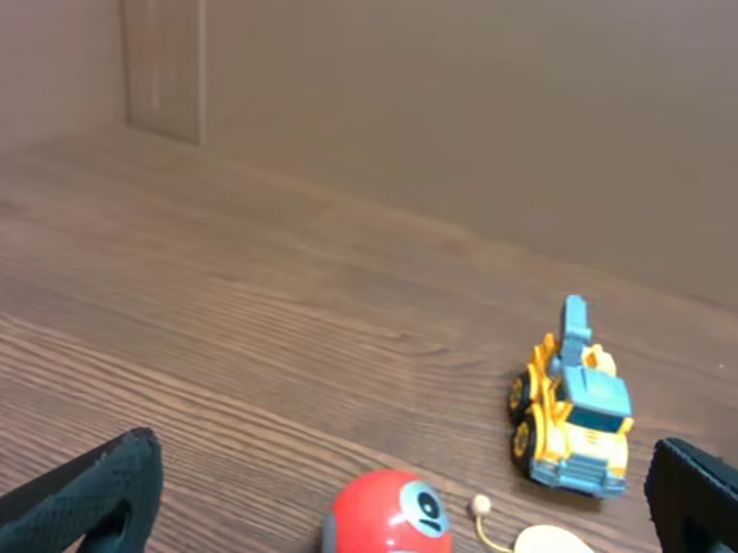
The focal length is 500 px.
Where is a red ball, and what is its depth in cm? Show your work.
Location: (386, 516)
Edges: (332, 510), (445, 510)
Span in pixels = 445 - 332 = 113 px
True span ≈ 5.0 cm
Depth = focal length * true span / span in pixels = 500 * 5.0 / 113 = 22.1 cm
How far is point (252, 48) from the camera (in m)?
0.58
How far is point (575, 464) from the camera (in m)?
0.29
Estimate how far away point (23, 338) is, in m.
0.32
